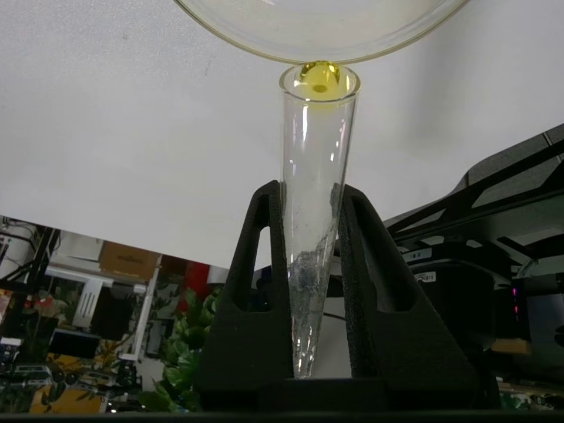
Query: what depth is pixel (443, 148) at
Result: It's about 0.228 m away.
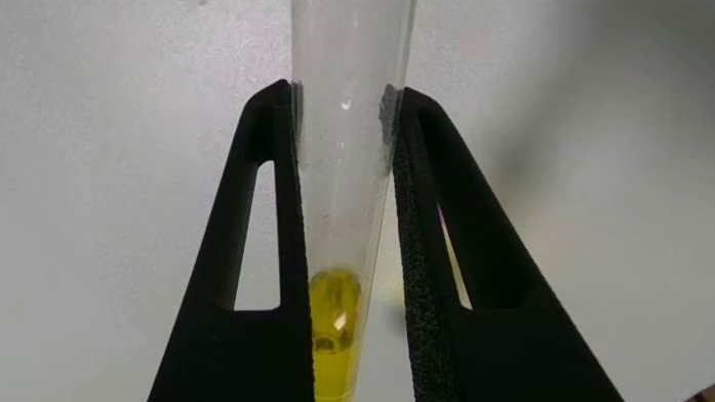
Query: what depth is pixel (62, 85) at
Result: It's about 0.254 m away.
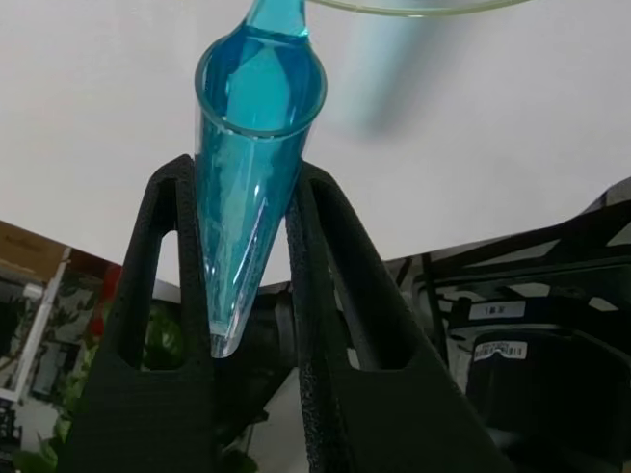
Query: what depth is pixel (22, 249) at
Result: It's about 2.286 m away.
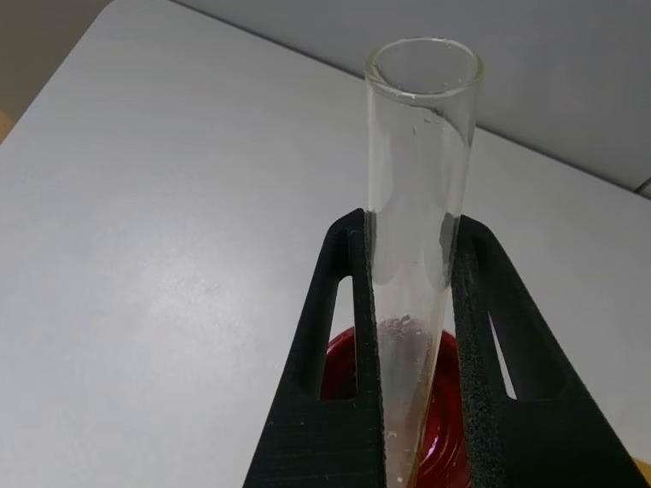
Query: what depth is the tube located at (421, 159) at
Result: It's about 0.103 m away.
